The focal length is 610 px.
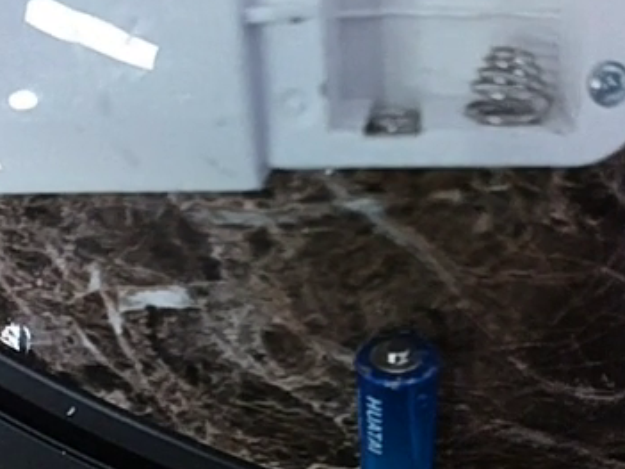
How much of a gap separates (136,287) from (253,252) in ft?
0.062

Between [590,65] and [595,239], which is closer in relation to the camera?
[590,65]

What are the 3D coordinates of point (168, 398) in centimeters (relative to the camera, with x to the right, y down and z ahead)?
(-2.3, 2.6, 9.2)

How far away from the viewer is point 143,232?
0.077 metres

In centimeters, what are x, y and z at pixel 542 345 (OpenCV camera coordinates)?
(3.0, 1.5, 7.6)

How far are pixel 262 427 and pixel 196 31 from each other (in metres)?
0.064

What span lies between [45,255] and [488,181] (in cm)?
6.1

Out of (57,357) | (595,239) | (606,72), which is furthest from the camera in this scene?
(57,357)

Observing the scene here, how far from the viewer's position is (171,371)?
8.9cm

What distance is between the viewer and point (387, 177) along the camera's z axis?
6.8cm

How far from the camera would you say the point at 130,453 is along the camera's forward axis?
4.03 inches

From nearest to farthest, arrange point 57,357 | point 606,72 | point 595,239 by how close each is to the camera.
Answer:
point 606,72
point 595,239
point 57,357

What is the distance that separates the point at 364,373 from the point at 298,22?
0.044 metres

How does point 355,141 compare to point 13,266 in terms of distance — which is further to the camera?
point 13,266

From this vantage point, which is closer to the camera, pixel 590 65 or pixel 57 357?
pixel 590 65

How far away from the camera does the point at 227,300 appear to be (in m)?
0.080

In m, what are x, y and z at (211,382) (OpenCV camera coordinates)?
(-0.015, 0.022, 0.088)

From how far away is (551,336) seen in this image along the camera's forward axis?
75 millimetres

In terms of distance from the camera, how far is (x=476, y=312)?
0.246 feet

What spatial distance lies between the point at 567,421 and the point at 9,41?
0.281 ft

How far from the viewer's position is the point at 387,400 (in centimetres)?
7.3

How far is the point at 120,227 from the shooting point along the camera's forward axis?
7.8cm

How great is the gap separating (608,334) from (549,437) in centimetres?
2.1
